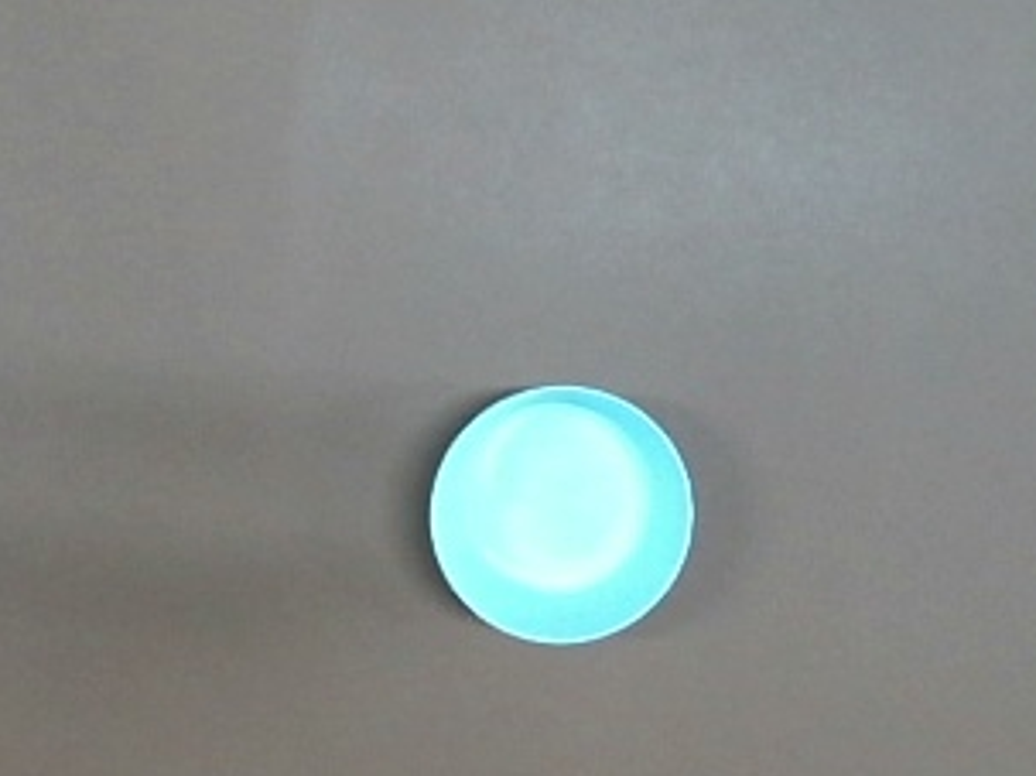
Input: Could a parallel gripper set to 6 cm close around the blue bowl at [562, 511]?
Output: No
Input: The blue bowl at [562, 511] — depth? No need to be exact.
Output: 63 cm
